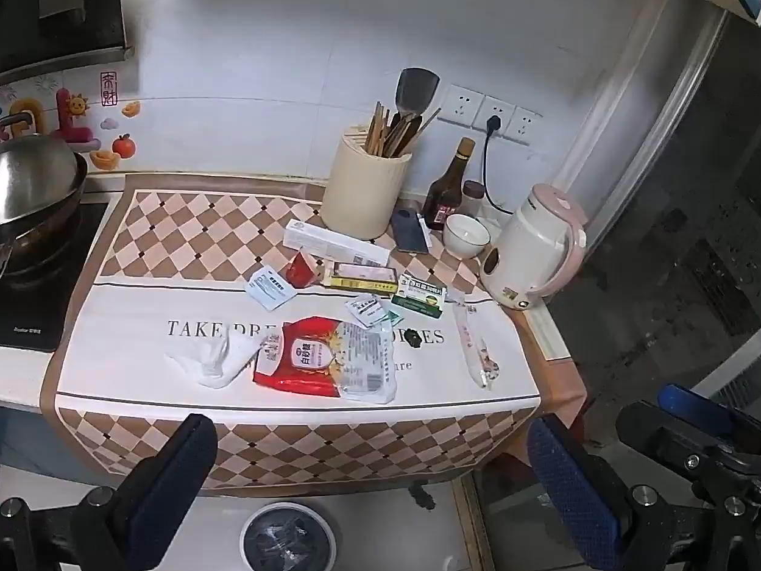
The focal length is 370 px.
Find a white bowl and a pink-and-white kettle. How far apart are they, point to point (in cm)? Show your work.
White bowl: pixel (465, 234), depth ≈ 83.6 cm
Pink-and-white kettle: pixel (533, 245), depth ≈ 66.0 cm
Difference across the image ≈ 10.4 cm
Depth difference = 83.6 - 66.0 = 17.6 cm
Distance = sqrt(difference across the image^2 + depth difference^2) = sqrt(10.4^2 + 17.6^2) = 20.4 cm
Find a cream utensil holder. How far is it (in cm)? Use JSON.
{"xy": [365, 191], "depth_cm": 70.9}
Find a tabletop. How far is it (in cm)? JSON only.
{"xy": [124, 373], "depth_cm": 46.4}
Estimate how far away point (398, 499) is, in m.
1.176
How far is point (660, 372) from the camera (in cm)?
74.1
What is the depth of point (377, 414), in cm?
54.1
